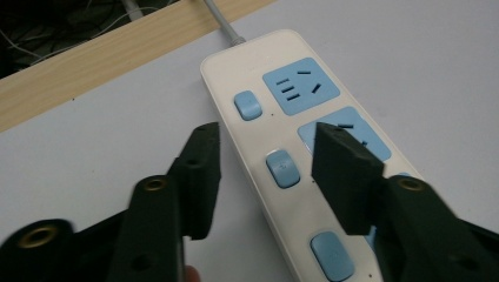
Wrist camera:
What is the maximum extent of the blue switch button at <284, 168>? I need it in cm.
1.9 centimeters.
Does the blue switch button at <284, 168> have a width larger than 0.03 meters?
No.
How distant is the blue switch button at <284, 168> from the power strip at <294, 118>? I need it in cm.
3.0 centimeters.
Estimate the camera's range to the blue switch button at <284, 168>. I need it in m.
0.123 meters.
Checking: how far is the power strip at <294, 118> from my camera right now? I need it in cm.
13.7 centimeters.
